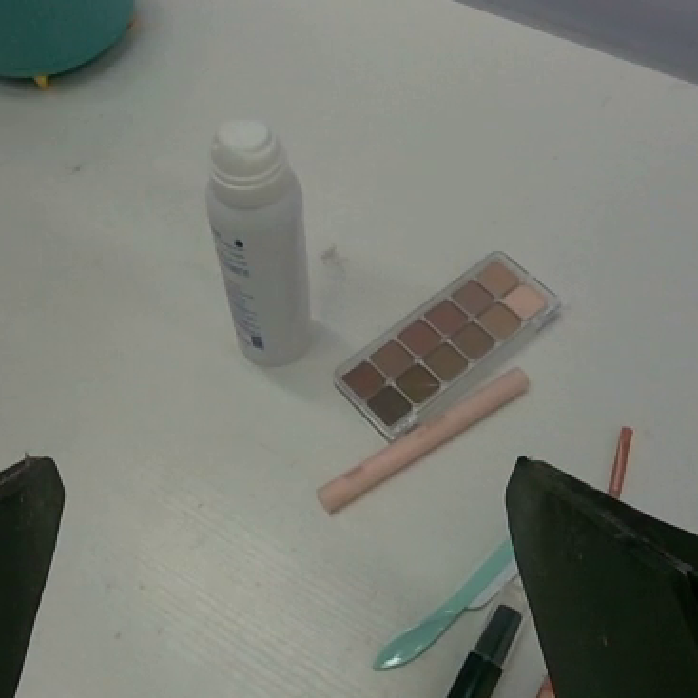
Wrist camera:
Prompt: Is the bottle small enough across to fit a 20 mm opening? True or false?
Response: False

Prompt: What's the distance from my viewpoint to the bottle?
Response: ~310 mm

